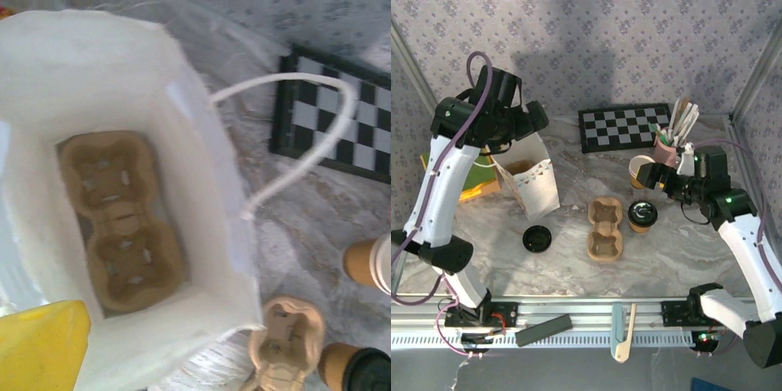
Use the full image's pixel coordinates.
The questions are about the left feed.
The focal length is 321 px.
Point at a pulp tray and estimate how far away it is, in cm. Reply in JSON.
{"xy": [121, 220], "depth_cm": 37.9}
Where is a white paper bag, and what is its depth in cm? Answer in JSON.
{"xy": [214, 204], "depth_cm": 26.6}
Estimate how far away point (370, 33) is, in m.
0.515
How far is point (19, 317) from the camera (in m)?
0.079
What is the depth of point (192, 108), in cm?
23.1
